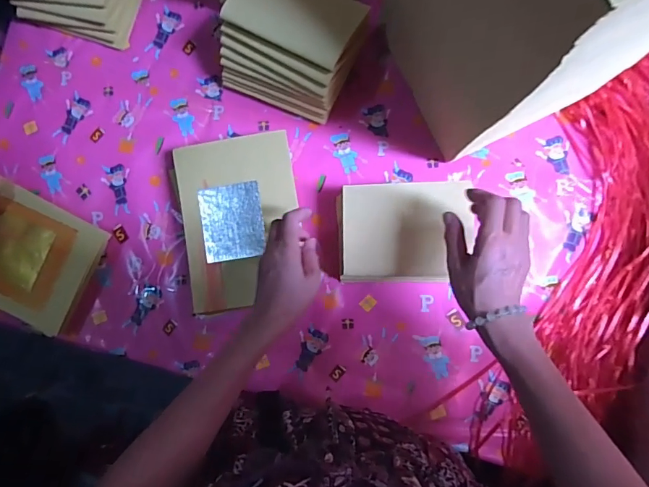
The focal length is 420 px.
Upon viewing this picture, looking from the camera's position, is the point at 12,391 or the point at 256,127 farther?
the point at 12,391

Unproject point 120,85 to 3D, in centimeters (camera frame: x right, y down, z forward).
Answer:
(-31.0, -24.0, 61.9)

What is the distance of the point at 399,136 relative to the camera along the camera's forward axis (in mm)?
622

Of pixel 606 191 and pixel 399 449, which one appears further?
pixel 606 191

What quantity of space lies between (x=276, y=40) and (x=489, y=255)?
351 millimetres

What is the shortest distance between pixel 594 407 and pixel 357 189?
39.9 centimetres

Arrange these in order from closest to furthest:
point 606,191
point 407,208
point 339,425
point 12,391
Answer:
1. point 339,425
2. point 407,208
3. point 606,191
4. point 12,391

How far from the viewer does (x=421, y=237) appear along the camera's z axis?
21.35 inches

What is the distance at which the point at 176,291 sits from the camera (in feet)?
1.974

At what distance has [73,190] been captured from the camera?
60.3 cm

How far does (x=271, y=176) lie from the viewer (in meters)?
0.583

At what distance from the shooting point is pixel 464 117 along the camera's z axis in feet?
1.671

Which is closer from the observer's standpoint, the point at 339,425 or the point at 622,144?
the point at 339,425

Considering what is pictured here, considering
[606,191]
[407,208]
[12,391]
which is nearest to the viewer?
[407,208]

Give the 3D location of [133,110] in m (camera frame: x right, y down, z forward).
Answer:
(-0.289, -0.201, 0.618)

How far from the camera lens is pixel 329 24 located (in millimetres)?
529

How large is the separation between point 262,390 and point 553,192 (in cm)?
49.0

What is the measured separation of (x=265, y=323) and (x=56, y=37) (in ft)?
1.838

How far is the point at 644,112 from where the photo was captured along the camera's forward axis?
600 mm

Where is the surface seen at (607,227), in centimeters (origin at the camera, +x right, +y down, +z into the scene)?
(37.5, -2.1, 60.3)

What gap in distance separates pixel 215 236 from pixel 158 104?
0.756 feet

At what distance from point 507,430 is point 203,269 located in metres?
0.455

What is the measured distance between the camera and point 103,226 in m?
0.604
